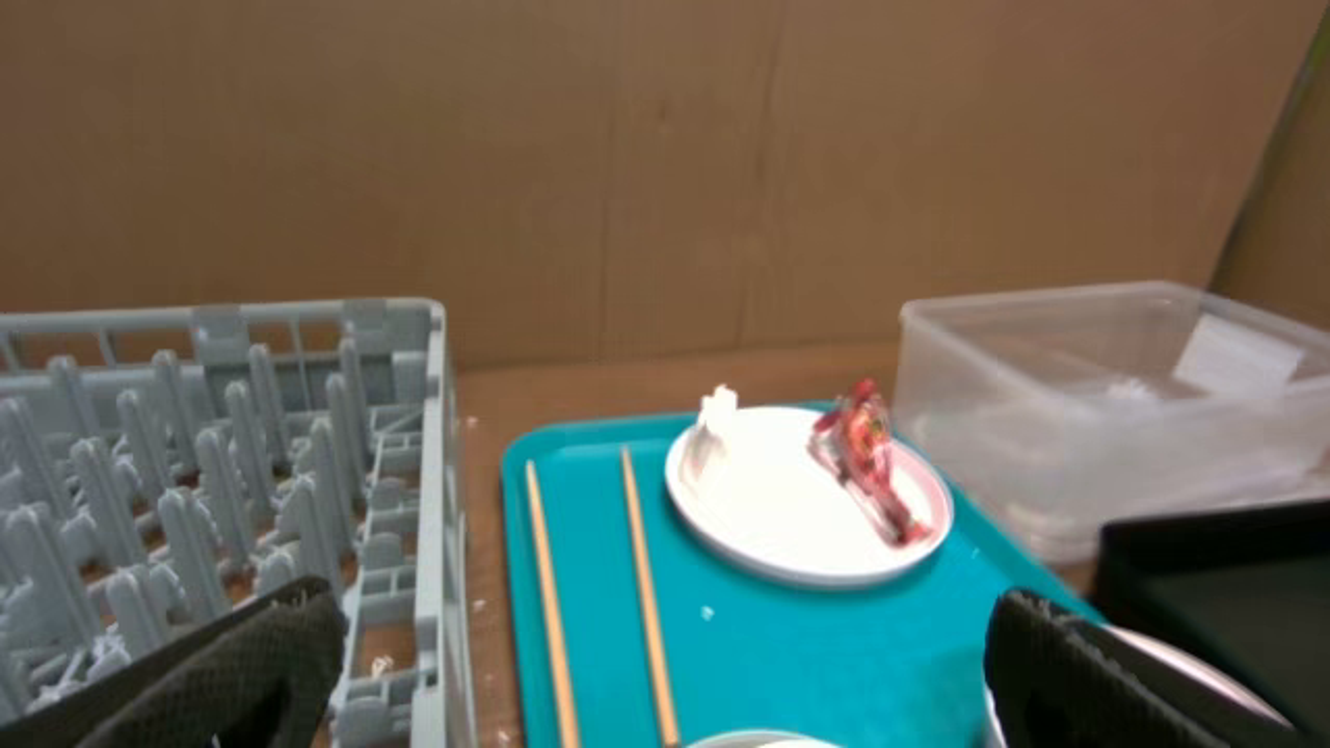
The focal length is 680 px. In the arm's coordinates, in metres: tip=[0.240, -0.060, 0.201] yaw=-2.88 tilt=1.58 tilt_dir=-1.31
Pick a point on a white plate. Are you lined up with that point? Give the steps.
White plate: at (778, 518)
Going straight down, the gripper lands: below the image
Gap right in the image ≈ 0.087 m
Gap up in the image ≈ 0.283 m
Image right, in the arm's axes = (cos(yaw), sin(yaw)) = (cos(-2.88), sin(-2.88)) = (-0.966, -0.259)
Image up, in the arm's axes = (-sin(yaw), cos(yaw)) = (0.259, -0.966)
Move = gap right × image right + gap up × image up = 0.087 × (-0.966, -0.259) + 0.283 × (0.259, -0.966) = (-0.011, -0.296) m
New position = tip + move = (0.240, -0.060) + (-0.011, -0.296) = (0.229, -0.356) m
Length of the move = √((-0.011)² + (-0.296)²) = 0.296 m
Lined up (within 0.02 m)? 0.296 ≥ 0.02, so no
